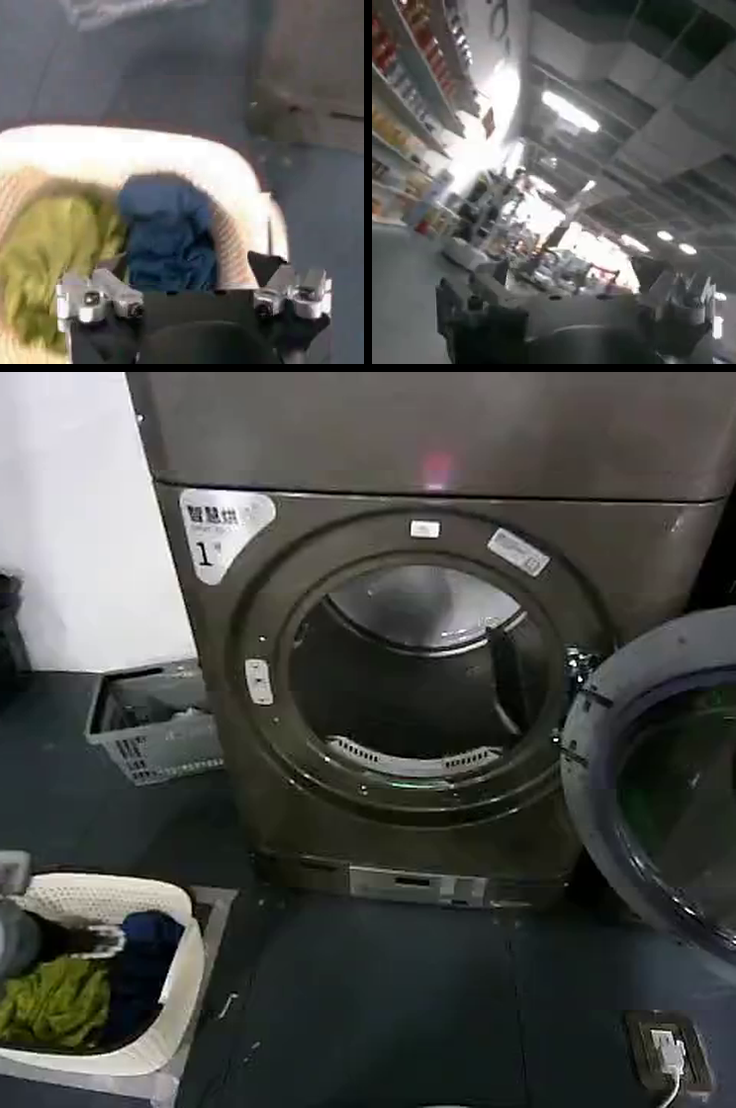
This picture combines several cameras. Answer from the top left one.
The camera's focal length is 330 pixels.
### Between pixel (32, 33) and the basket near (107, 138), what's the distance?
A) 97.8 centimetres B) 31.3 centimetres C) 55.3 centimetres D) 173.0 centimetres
C

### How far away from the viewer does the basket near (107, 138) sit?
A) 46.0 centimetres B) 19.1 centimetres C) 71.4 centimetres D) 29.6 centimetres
A

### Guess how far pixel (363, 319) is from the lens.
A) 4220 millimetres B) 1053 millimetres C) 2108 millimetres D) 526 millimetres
D

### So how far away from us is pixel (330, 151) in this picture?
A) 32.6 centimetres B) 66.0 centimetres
B

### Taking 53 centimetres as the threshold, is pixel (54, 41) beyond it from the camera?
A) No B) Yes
B

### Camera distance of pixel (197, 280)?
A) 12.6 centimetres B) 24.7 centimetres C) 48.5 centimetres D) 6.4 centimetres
C

